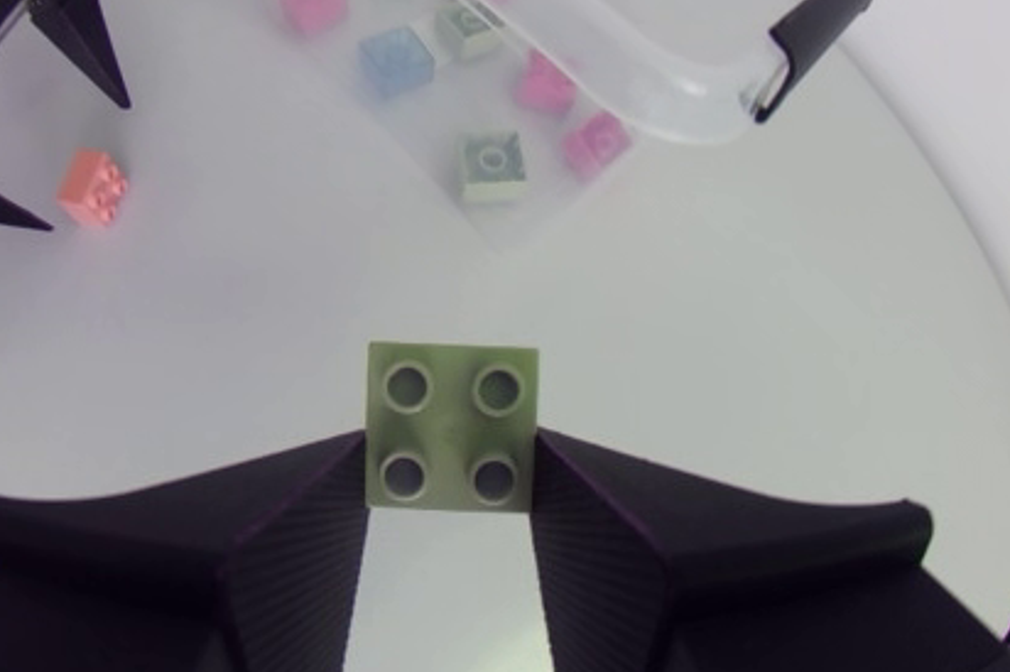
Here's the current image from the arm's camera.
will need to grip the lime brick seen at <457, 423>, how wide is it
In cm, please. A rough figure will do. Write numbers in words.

three centimetres

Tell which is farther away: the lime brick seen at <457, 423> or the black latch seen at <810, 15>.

the black latch

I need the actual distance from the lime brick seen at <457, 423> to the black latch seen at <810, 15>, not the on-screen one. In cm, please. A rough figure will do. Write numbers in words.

fourteen centimetres

